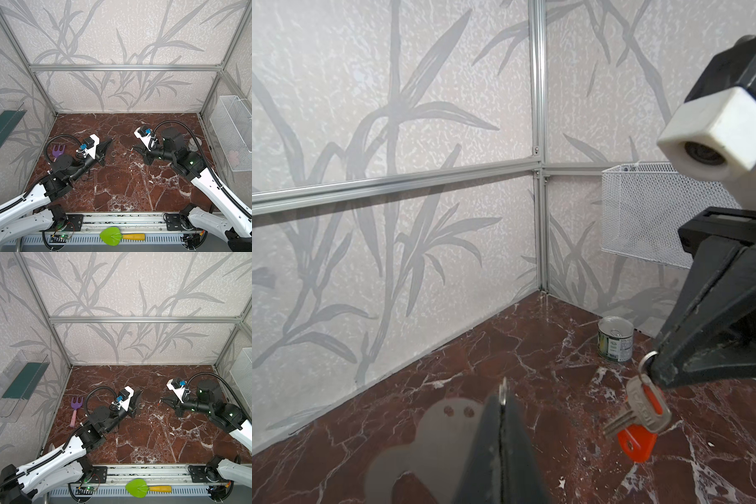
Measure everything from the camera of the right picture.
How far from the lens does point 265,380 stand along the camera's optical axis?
0.509 meters

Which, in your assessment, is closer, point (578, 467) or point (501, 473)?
point (501, 473)

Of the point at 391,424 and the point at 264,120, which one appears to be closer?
the point at 264,120

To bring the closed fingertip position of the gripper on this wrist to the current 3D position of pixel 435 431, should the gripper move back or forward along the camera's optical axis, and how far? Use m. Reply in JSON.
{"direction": "forward", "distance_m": 0.403}

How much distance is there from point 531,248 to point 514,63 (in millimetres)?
506

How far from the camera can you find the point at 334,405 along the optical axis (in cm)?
57.3

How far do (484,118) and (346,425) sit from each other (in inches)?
27.44

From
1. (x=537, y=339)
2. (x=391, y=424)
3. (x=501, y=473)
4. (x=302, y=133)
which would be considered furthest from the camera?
(x=537, y=339)

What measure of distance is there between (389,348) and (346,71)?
0.540 m

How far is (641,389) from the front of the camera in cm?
15.2

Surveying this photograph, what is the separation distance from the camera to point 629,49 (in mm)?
632

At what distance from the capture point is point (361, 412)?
544 mm

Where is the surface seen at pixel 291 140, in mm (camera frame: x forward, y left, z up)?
(473, 357, 175)

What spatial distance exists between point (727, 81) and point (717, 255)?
8.2cm

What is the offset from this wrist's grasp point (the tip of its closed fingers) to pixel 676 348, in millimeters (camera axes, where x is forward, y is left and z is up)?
(48, -87, 6)

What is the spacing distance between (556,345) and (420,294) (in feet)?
1.152

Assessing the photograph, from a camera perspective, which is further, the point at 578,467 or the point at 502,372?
the point at 502,372

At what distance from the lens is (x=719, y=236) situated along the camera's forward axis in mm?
164

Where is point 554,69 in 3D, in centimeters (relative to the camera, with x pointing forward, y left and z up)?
(77.5, -13.9, 46.7)

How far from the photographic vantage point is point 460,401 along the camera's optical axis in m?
0.552

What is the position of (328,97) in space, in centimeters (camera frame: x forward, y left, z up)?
(49.7, 31.0, 25.6)

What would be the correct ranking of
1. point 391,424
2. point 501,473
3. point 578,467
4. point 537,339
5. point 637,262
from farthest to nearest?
1. point 637,262
2. point 537,339
3. point 391,424
4. point 578,467
5. point 501,473

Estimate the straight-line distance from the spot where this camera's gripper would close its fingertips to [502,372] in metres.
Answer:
0.553

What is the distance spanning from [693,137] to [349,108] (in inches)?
22.90

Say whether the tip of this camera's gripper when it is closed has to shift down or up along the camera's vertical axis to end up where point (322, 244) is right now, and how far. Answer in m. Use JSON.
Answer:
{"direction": "up", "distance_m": 0.064}

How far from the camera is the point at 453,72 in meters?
0.647

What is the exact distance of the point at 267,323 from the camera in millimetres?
497
